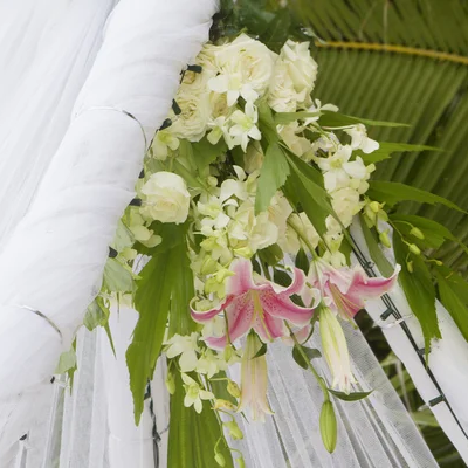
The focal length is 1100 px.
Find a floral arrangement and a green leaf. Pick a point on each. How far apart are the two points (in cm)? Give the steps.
Floral arrangement: pixel (252, 231), depth ≈ 149.2 cm
Green leaf: pixel (159, 309), depth ≈ 153.7 cm
Difference across the image ≈ 17.2 cm
Depth difference = 153.7 - 149.2 = 4.5 cm
Distance = sqrt(difference across the image^2 + depth difference^2) = sqrt(17.2^2 + 4.5^2) = 17.8 cm
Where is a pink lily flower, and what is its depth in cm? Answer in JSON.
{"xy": [257, 305], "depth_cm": 148.9}
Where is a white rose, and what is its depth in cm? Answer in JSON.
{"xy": [246, 64], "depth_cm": 151.9}
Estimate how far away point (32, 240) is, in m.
1.27
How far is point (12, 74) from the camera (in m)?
1.58
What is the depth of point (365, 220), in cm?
166.9
